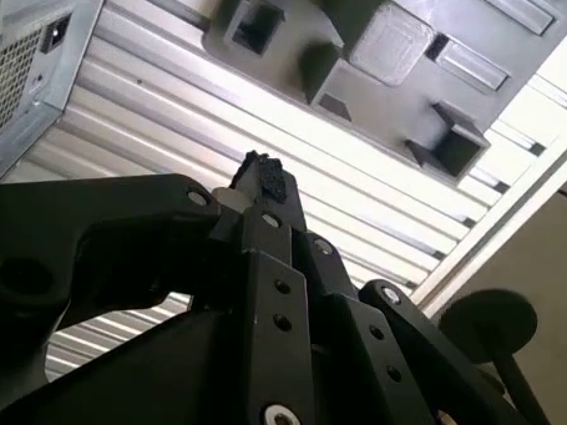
In this image, the depth of the point at column 188, row 131 is roughly 15 inches.
Between the point at column 401, row 308 and the point at column 162, row 162, the one more in the foreground is the point at column 401, row 308.
Along the camera's viewing axis, the point at column 561, row 338 is 68 inches out.
The distance from the camera to the point at column 254, row 120 is 15 inches.
The estimated depth of the point at column 150, row 162 from the camera is 15 inches.
